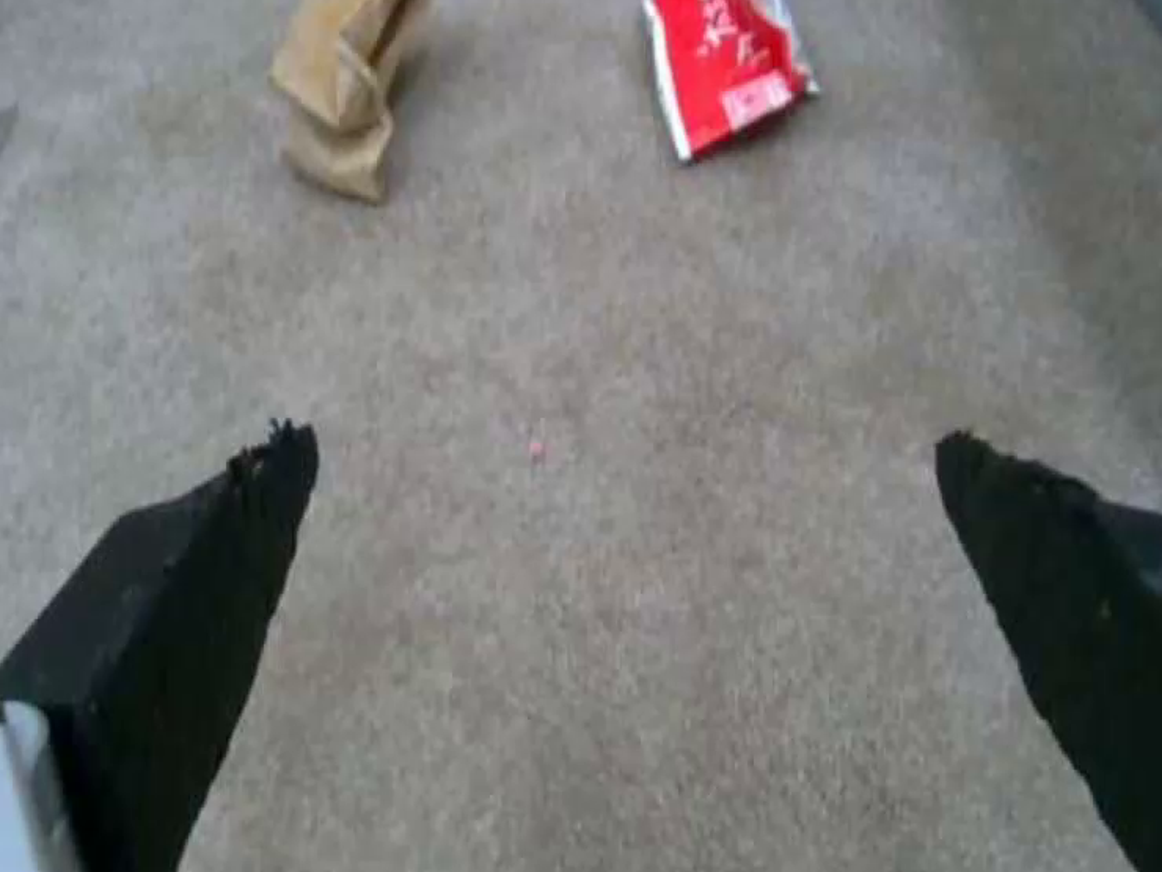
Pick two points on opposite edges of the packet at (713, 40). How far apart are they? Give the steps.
Actual size ≈ 9.4 cm
Opposite edges: (652, 65), (789, 11)
Size in pixels = √((789 − 652)² + (65 − 11)²) = 147 px
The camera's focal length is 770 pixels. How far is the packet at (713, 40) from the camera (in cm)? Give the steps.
Depth = focal length × actual size ÷ size in pixels = 770 × 9.4 ÷ 147 = 49.2 cm
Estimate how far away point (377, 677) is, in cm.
29.7
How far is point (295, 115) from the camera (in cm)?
46.0
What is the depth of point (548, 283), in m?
0.42
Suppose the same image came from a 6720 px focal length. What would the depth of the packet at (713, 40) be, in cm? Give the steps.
Depth = focal length × actual size ÷ size in pixels = 6720 × 9.4 ÷ 147 = 429.7 cm
